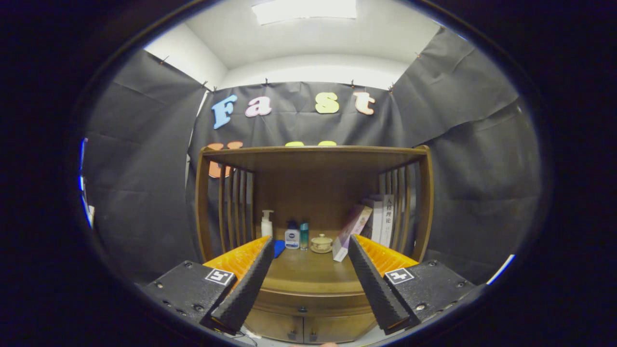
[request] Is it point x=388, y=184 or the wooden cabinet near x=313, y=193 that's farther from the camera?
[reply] The wooden cabinet near x=313, y=193
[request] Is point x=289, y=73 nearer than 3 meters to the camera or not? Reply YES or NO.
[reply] YES
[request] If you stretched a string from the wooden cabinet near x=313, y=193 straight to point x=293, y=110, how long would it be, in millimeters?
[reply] 883 millimeters
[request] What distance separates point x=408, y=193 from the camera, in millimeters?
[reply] 355 millimeters
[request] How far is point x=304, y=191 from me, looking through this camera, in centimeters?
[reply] 62.7 centimeters
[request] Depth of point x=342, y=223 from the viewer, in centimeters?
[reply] 60.1 centimeters
